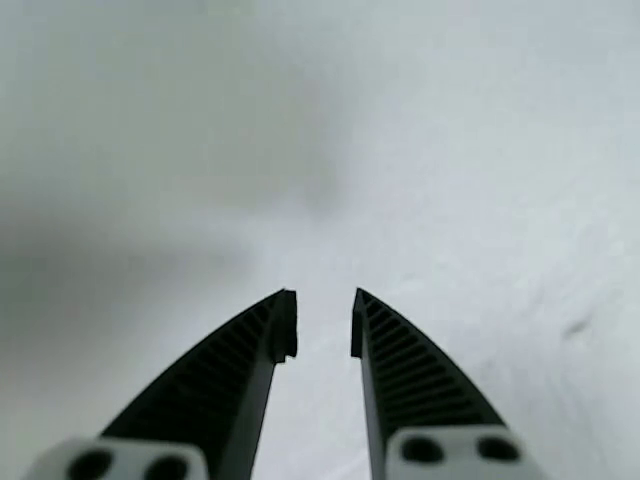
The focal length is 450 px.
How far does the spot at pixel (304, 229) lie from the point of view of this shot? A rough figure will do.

6 inches

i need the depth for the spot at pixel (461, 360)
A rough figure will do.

6 inches

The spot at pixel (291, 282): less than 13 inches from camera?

Yes

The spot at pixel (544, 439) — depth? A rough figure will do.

7 inches

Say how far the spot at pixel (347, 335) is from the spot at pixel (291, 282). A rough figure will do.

1 inch

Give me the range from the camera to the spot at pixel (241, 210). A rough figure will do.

6 inches

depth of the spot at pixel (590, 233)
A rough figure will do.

7 inches

